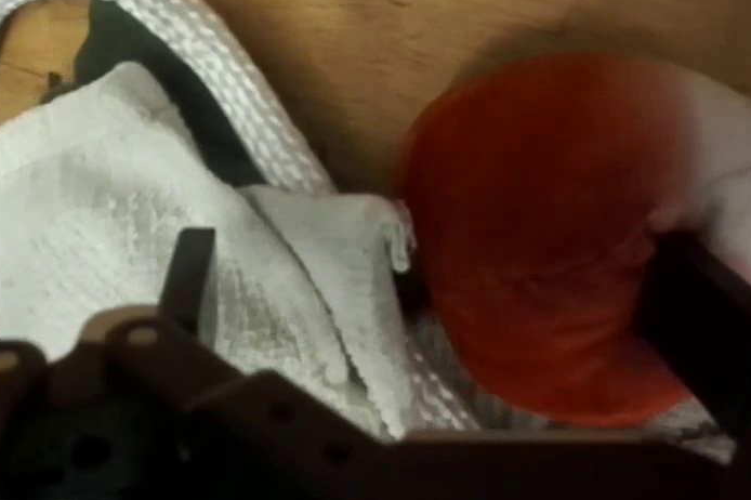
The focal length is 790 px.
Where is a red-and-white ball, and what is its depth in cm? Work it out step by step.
Pixel: (538, 186)
Edge pixels: (525, 410), (647, 59)
Apparent span = sqrt((647 - 525)^2 + (410 - 59)^2) = 372 px
Actual span ≈ 7.8 cm
Depth = focal length * actual span / apparent span = 790 * 7.8 / 372 = 16.6 cm
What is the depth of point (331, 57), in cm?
21.3
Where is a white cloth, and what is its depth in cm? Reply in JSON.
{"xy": [73, 197], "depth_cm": 21.3}
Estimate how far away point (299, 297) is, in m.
0.187
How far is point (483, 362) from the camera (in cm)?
17.5
